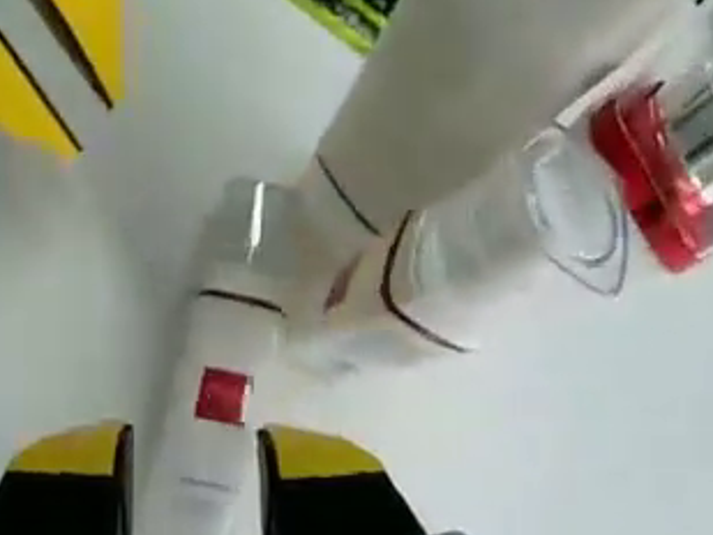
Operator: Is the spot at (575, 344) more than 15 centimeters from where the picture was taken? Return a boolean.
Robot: True
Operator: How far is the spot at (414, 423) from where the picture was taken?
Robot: 18.7 centimeters.
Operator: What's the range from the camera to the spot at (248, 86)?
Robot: 20.2 centimeters.
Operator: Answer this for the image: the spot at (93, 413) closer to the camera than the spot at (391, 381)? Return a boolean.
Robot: True
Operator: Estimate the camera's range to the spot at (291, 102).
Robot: 20.8 centimeters.
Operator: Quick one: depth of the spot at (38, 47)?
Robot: 16.6 centimeters.
